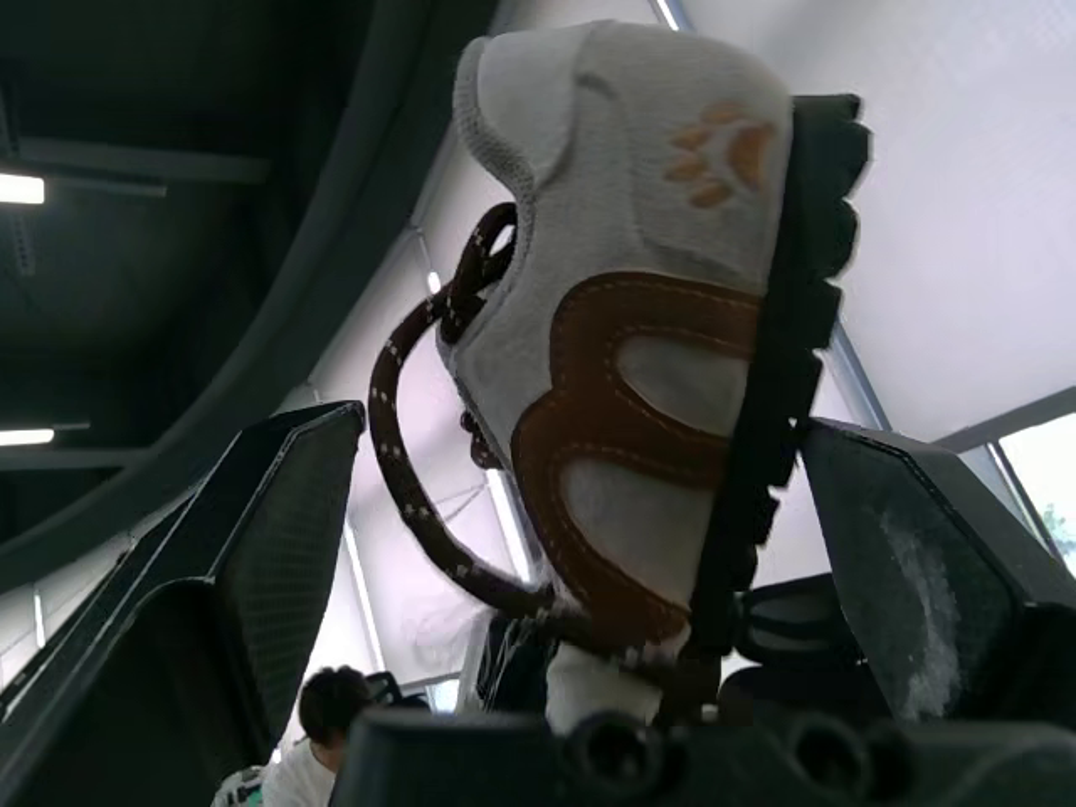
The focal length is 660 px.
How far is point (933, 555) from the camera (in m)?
0.07
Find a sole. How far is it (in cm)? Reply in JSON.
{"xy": [831, 143], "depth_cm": 10.0}
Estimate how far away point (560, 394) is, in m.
0.10
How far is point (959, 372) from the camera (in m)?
0.95
